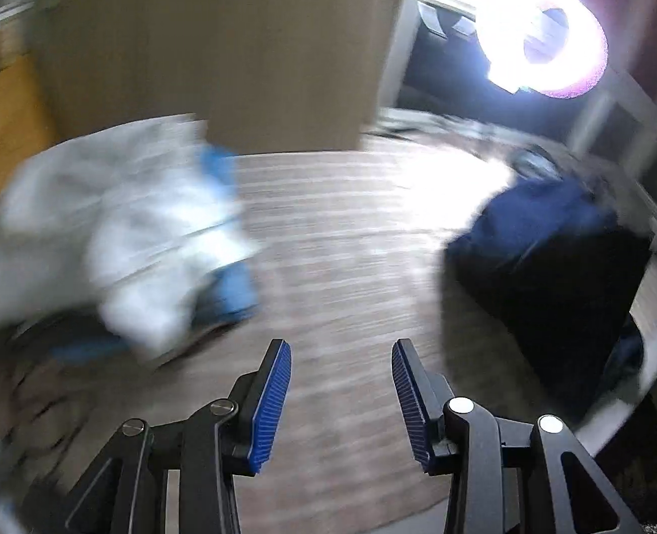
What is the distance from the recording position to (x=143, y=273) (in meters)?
0.194

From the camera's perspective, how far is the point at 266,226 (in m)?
0.416

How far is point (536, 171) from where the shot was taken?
53.8cm

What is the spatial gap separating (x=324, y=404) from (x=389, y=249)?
9.11 inches

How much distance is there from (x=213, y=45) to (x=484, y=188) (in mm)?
570

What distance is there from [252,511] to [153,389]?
6.10 inches

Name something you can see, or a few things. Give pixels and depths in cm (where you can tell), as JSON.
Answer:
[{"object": "checked mat", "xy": [342, 247], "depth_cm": 41.4}, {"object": "wooden board", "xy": [216, 35], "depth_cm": 34.1}, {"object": "ring light", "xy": [543, 43]}]

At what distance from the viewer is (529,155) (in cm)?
58.1

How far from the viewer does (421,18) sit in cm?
46.3

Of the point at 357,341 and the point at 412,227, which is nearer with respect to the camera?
the point at 357,341

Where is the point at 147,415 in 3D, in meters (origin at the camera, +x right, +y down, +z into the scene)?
(-0.183, 0.149, 0.246)

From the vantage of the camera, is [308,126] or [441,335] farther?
[308,126]

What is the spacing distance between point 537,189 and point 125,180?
58.9cm

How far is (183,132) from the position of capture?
0.870 feet

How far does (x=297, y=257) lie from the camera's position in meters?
0.392

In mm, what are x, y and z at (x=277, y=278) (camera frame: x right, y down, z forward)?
(-62, 13, 370)

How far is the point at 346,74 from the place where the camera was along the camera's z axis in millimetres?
447
